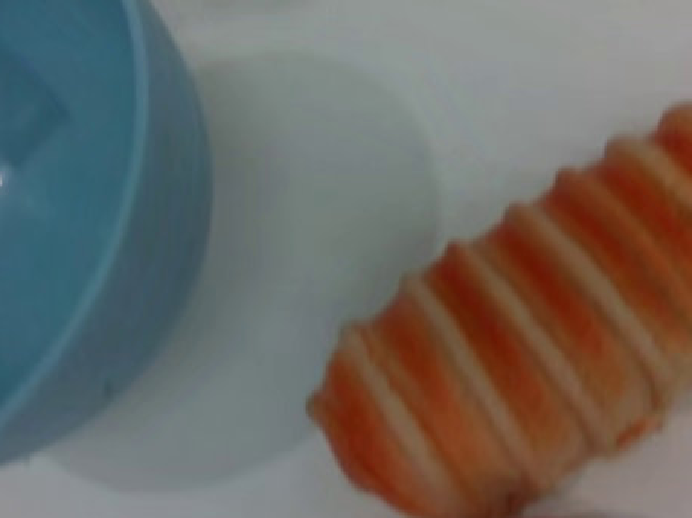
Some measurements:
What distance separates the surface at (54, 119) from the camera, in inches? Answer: Somewhere near 12.8 inches.
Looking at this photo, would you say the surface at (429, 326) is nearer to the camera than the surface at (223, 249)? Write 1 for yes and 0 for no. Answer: 1
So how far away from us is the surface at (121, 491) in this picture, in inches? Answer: The depth is 12.0 inches.
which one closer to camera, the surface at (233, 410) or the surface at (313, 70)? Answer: The surface at (233, 410) is closer.
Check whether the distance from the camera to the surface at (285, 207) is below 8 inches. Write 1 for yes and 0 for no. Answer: 0
